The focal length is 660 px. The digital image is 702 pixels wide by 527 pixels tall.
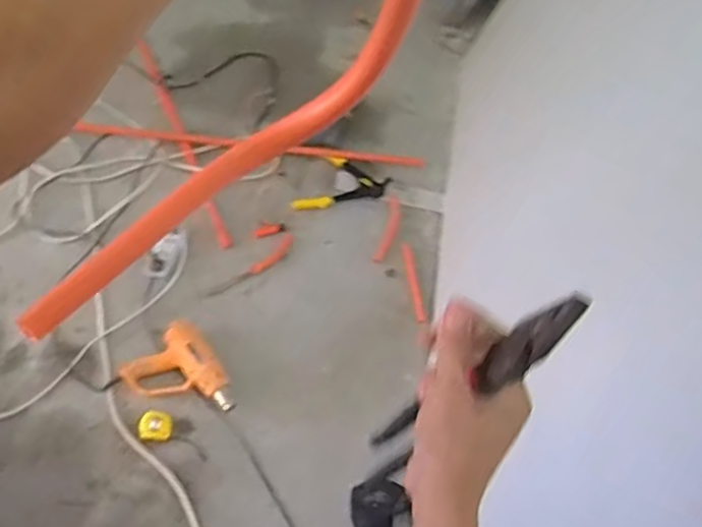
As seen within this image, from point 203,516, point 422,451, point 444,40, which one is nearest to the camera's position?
point 422,451

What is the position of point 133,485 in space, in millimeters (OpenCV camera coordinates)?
(-480, 492, 1455)

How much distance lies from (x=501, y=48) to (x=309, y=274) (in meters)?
0.875

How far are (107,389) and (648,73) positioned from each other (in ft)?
4.463

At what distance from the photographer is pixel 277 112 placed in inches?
82.22

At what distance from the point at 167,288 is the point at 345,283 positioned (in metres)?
0.454

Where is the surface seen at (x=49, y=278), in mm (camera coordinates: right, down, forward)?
(-781, 38, 1704)

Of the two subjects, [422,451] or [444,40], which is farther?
[444,40]

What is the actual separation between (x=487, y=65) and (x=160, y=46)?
105.1cm

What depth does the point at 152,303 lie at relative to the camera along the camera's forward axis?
1655mm

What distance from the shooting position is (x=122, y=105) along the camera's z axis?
6.643 ft

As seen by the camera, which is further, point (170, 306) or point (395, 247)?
point (395, 247)

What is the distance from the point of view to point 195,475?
1.494m

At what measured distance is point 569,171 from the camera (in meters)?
1.466

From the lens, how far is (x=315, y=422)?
153.3 centimetres

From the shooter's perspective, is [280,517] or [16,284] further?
[16,284]

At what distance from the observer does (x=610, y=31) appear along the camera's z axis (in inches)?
56.49

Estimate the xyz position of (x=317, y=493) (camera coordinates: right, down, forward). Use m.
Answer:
(-0.074, 0.518, 1.478)

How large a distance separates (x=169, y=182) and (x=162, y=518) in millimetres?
884

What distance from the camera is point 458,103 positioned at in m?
2.112

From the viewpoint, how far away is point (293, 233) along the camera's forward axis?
70.88 inches

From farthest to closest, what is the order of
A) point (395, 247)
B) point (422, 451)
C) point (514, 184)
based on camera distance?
point (395, 247)
point (514, 184)
point (422, 451)

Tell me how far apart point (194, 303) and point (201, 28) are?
1051 mm
